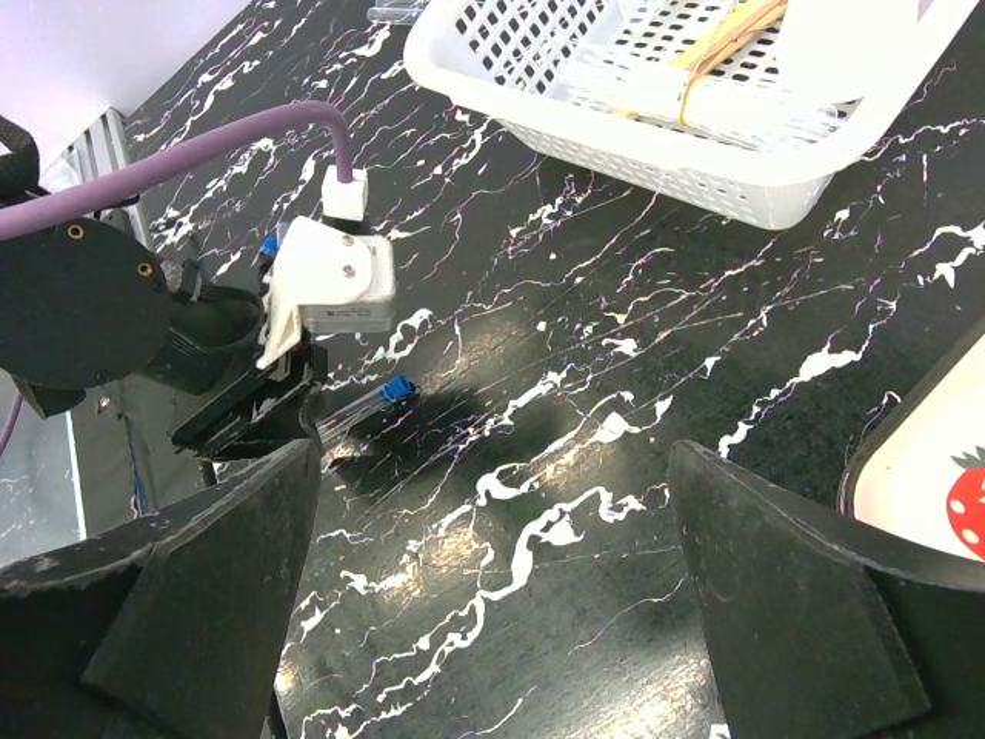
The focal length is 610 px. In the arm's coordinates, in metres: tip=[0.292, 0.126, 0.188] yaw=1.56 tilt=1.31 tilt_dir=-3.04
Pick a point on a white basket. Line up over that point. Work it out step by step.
White basket: at (494, 54)
Spot straight below the gripper: (635, 550)
Gap right in the image ≈ -0.044 m
Gap up in the image ≈ 0.298 m
Image right, in the arm's axes = (cos(yaw), sin(yaw)) = (cos(1.56), sin(1.56)) = (0.011, 1.000)
Image up, in the arm's axes = (-sin(yaw), cos(yaw)) = (-1.000, 0.011)
Move = gap right * image right + gap up * image up = -0.044 * (0.011, 1.000) + 0.298 * (-1.000, 0.011) = (-0.298, -0.041) m
Target = tip + move = (0.292, 0.126) + (-0.298, -0.041) = (-0.006, 0.085) m
Distance to move = sqrt((-0.298)^2 + (-0.041)^2) = 0.301 m
Lined up before moving (within 0.02 m)? 0.301 >= 0.02, so no
